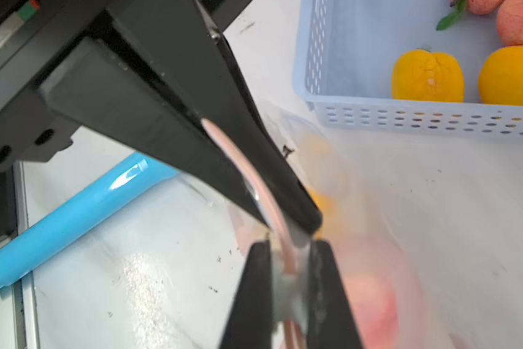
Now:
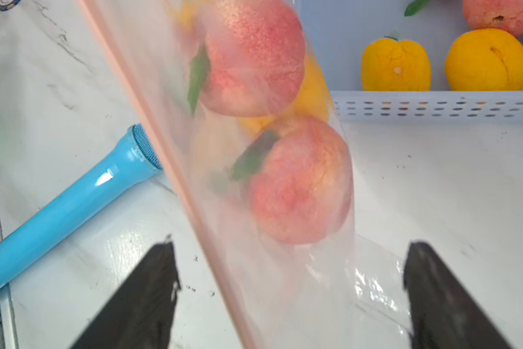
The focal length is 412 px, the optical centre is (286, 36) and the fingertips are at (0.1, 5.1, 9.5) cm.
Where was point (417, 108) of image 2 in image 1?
[450, 121]
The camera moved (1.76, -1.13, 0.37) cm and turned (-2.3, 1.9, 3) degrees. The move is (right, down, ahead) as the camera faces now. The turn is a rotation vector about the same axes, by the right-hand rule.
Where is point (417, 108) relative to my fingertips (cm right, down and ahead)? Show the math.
In image 1: (450, 121)
Lens distortion: small
Without the rotation = (450, 121) rotated by (2.3, -1.9, -3) degrees = (437, 95)
Shift in x = 437 − 417 = 20 px
Pixels from centre = 437 − 286 = 151 px
Depth = (focal length × move right − pixels from centre × move ahead) ÷ shift = (412 × 1.76 − 151 × 0.37) ÷ 20 = (725.12 − 55.87) ÷ 20 = 669.25 ÷ 20 = 33.5 cm
Right of the camera ≈ 10.7 cm
Down from the camera ≈ 5.5 cm
From the fingertips = (right, down, depth) − fingertips = (10.7, 5.5, 33.5) − (0.1, 5.1, 9.5) = (10.6, 0.4, 24.0) cm
Would the fingertips close on that exact spot? no
